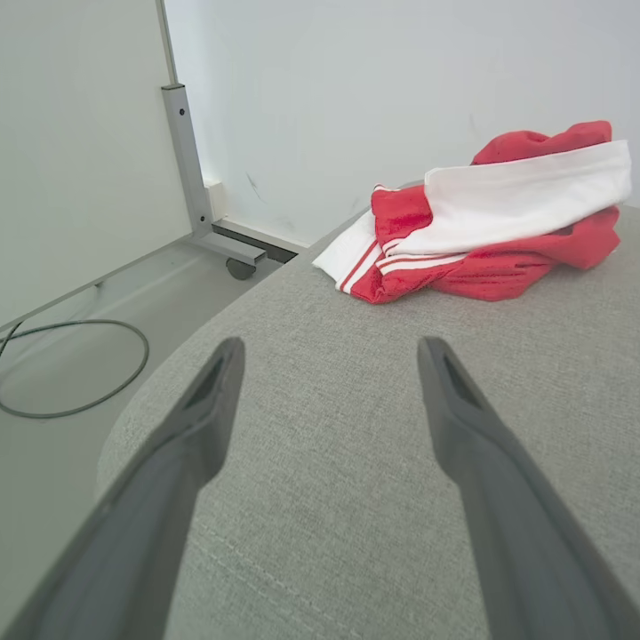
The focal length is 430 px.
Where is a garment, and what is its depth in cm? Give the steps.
Location: (468, 234)
Opposite edges: (336, 283), (630, 168)
Apparent size = √((630 − 336)² + (283 − 168)²) = 316 px
Real size ≈ 21.4 cm
Depth = focal length × real size / apparent size = 430 × 21.4 / 316 = 29.1 cm
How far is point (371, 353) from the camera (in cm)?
27.4
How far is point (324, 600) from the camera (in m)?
0.177
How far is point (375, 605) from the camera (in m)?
0.174
